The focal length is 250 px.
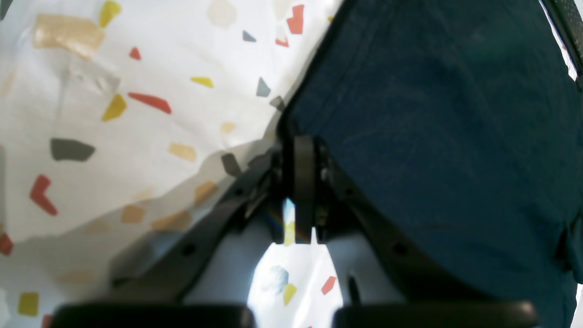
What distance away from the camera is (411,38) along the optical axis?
0.150 m

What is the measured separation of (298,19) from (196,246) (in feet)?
0.364

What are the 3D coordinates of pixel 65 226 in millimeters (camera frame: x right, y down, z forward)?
(-72, 20, 80)

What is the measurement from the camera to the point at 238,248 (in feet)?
0.257

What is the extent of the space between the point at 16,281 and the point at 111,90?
0.213 feet

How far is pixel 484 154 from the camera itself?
0.611ft

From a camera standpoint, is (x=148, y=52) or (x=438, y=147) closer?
(x=148, y=52)

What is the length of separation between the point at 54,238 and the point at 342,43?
13.9 centimetres

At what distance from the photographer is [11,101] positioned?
0.074 meters

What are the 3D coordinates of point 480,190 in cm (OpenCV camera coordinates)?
(14.3, 2.0, 18.4)

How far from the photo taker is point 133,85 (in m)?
0.089

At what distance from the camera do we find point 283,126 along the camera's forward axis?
116mm

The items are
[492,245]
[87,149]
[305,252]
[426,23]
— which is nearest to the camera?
[87,149]

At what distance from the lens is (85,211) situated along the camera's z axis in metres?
0.082

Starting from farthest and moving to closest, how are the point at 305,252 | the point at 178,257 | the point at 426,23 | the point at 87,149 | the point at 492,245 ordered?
the point at 492,245 > the point at 426,23 > the point at 305,252 > the point at 87,149 > the point at 178,257

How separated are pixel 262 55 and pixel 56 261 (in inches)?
4.15

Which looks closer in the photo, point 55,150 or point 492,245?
point 55,150

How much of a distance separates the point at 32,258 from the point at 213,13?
105 mm

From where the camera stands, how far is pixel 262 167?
0.096 m

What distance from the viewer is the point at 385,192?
14.2 centimetres

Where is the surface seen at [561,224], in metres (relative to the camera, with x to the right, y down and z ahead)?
(0.273, 0.061, 0.241)

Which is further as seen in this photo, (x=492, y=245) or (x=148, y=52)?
(x=492, y=245)

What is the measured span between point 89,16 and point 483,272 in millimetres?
271
